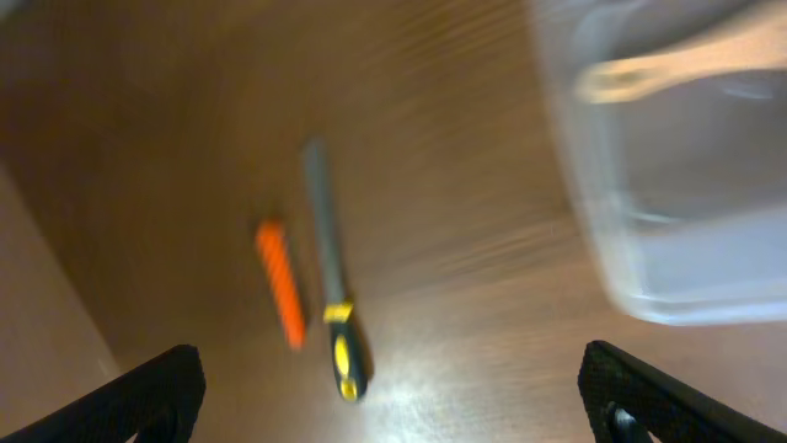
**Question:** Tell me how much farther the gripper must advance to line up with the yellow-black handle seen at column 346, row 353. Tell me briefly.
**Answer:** Something like 22.2 centimetres.

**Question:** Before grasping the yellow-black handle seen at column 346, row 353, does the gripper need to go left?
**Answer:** yes

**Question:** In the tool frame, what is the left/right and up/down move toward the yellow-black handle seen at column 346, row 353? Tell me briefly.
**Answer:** It's 4.8 centimetres left and 21.3 centimetres down.

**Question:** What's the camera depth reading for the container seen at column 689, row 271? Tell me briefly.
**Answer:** The depth is 28.0 centimetres.

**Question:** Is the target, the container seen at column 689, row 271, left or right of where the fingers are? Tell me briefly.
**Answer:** Right!

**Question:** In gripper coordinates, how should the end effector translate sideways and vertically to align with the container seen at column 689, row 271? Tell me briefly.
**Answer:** It's 20.8 centimetres right and 8.2 centimetres down.

